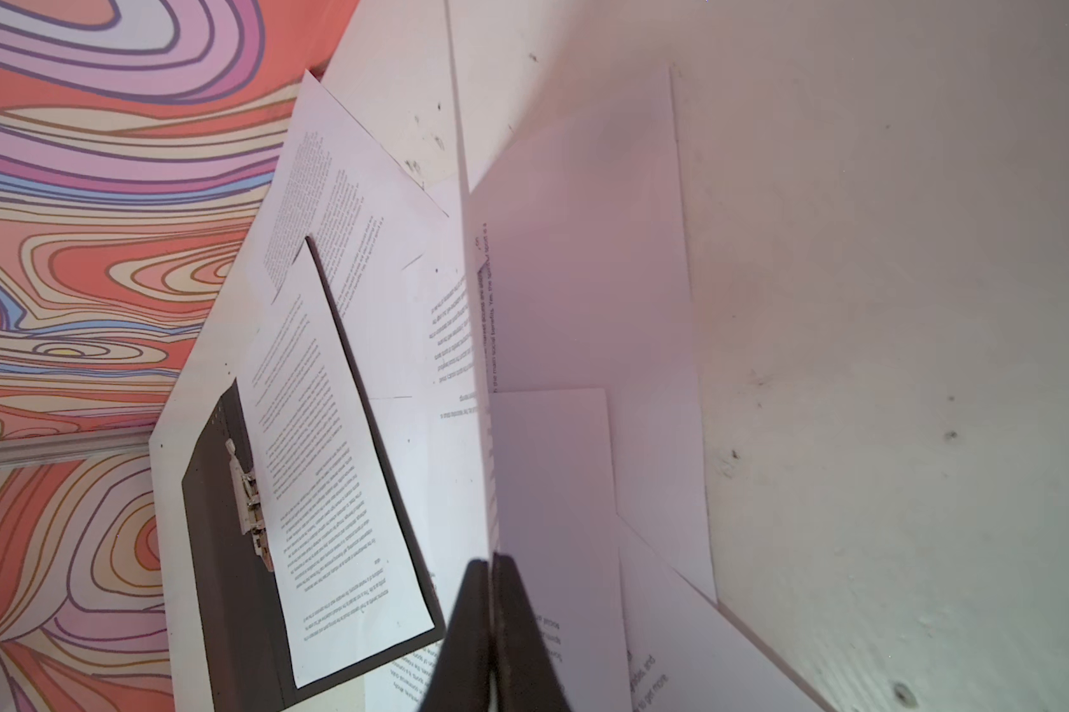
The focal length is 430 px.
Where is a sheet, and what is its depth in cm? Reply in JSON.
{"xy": [345, 569], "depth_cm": 32.7}
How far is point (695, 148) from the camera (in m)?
0.17
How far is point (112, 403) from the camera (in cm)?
72.7
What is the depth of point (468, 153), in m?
0.25
